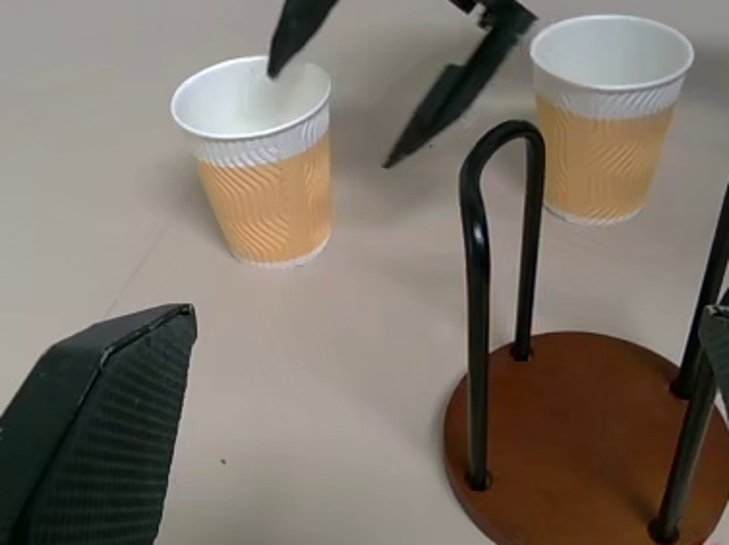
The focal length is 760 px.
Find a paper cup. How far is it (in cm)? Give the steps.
Position in the image: (275, 176)
Endpoints: (251, 58), (251, 263)
Size in the image = 263 − 58 = 205 px
Physical size ≈ 10.4 cm
Depth = focal length × physical size ÷ size in the image = 760 × 10.4 ÷ 205 = 38.6 cm
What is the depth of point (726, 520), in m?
0.27
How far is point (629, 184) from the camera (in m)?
0.38
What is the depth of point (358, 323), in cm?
35.7
